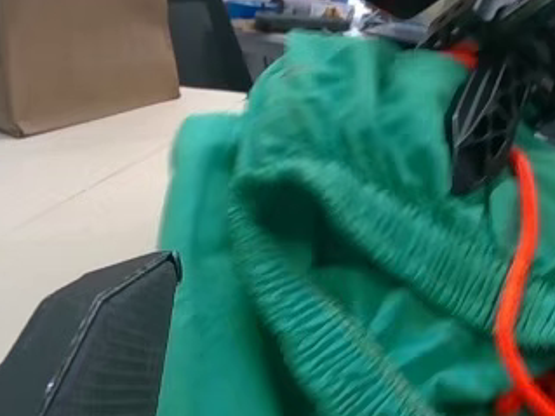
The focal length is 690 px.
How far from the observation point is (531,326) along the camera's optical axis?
184 millimetres

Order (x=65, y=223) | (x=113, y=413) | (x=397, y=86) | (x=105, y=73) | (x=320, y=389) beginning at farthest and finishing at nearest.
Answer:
(x=105, y=73) → (x=65, y=223) → (x=397, y=86) → (x=320, y=389) → (x=113, y=413)

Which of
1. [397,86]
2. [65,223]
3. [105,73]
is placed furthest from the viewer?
[105,73]

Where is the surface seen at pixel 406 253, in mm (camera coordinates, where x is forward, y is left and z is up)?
(187, -35, -12)

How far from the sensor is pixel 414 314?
0.602 ft

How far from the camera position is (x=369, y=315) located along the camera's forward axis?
0.597 ft

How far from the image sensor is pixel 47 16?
615 millimetres

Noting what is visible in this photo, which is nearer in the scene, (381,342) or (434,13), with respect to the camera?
(381,342)

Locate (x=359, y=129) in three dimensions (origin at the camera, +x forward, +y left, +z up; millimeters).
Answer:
(202, -24, 23)

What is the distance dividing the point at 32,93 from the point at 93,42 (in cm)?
7.4

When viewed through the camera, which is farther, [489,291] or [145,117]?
[145,117]

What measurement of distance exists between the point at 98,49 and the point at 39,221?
0.244 metres

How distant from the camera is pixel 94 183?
1.816 feet

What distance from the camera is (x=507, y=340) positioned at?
7.06 inches

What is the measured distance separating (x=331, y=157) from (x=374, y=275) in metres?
0.036

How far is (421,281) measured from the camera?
18.5 cm

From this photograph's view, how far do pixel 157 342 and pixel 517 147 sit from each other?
187 millimetres

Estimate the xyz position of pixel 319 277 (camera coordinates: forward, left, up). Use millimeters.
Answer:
(183, -11, -19)

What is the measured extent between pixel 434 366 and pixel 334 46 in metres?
0.116

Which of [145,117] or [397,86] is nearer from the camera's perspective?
[397,86]

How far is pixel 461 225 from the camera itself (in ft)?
0.659

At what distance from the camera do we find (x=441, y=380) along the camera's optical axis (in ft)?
0.568

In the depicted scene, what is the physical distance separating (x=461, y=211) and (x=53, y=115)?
1.743ft
